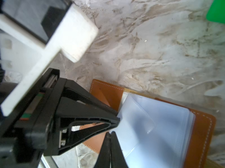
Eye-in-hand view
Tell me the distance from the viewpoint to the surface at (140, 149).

12.4 cm.

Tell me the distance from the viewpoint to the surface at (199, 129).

10.8 cm.

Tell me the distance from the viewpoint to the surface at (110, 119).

11.7 cm.

